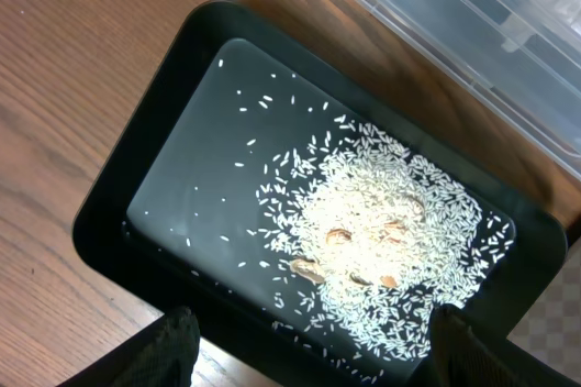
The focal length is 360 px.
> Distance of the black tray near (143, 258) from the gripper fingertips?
approximately 8.1 in
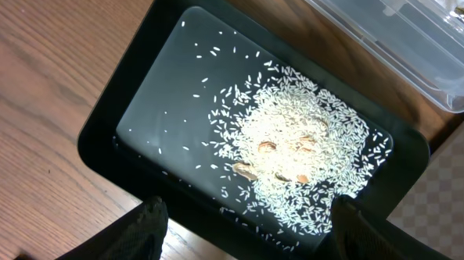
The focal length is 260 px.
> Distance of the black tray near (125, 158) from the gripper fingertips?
approximately 8.2 in
